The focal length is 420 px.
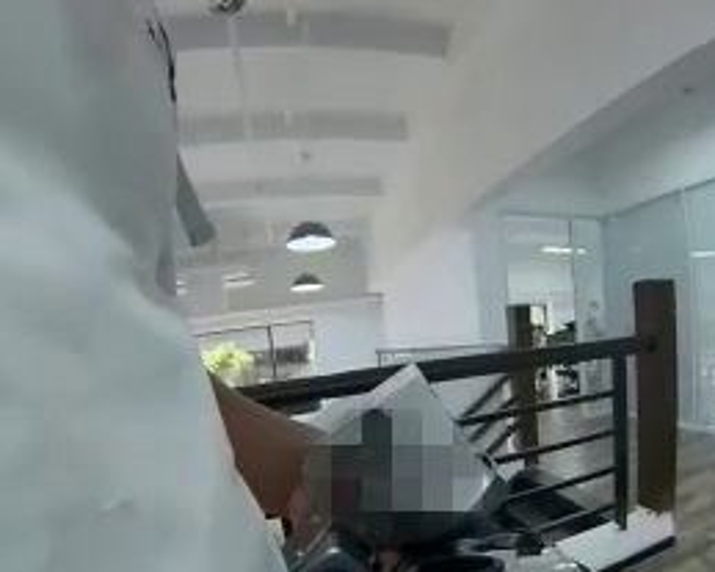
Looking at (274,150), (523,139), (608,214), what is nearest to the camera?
(523,139)

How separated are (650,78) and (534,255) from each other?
2.853 meters

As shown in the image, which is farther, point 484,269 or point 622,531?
point 484,269

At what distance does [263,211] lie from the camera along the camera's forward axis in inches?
238.91

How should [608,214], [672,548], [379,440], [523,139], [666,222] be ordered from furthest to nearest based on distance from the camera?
[608,214]
[666,222]
[523,139]
[672,548]
[379,440]

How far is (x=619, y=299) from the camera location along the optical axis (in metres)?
3.880

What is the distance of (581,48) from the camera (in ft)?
6.079

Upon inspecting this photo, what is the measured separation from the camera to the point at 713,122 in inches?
105.63

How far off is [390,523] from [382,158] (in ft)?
17.857

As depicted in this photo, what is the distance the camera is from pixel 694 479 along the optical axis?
1.831m

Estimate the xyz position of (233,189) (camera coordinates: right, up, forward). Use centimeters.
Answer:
(-154.4, 120.8, 549.8)

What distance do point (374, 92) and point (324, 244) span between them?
161.0 centimetres

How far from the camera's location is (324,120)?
4.738 meters

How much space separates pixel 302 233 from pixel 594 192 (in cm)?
314.8

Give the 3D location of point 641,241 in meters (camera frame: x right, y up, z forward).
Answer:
(2.736, 0.587, 3.575)

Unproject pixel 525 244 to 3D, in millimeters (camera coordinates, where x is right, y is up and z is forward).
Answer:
(1697, 488, 4155)

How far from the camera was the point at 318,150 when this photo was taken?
5.076m

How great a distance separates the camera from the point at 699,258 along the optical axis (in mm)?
2874

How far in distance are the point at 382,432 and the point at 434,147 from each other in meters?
4.139

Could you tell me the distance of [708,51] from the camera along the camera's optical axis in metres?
1.180

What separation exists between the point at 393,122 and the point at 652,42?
3.582 meters

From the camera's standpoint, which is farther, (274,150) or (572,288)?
(274,150)

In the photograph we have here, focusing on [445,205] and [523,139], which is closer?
[523,139]
